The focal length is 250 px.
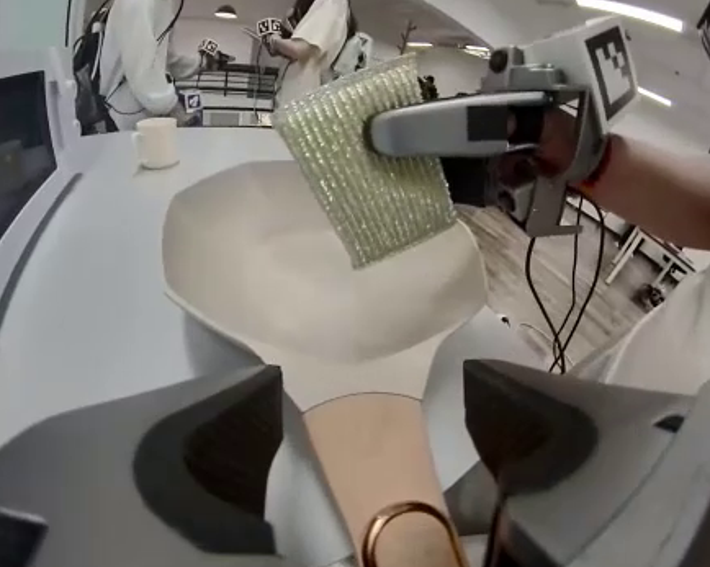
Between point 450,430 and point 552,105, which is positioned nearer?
point 552,105

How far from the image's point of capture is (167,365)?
18.5 centimetres

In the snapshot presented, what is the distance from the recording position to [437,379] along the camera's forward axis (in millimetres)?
235

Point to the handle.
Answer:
[377, 461]

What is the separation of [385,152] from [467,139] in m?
0.04

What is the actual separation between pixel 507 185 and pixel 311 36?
97.3 centimetres

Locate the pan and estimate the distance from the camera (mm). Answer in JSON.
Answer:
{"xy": [270, 283], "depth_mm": 274}

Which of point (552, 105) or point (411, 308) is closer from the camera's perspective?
point (552, 105)

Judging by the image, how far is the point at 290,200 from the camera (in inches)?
12.72

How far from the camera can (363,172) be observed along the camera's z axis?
12.8 cm

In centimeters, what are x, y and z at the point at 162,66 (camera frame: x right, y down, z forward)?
(-66.1, -69.1, 50.9)

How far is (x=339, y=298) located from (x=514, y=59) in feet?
0.89

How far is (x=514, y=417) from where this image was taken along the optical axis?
0.07 meters

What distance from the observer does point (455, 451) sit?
0.19 metres

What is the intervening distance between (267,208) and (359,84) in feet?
0.78

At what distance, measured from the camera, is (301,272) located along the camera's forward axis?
296 millimetres

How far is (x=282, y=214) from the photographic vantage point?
321 millimetres

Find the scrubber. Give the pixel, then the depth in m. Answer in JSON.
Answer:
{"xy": [367, 159], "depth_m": 0.124}

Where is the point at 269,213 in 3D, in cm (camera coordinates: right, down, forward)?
(-11.5, -9.1, 30.9)

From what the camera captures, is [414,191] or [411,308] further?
[411,308]
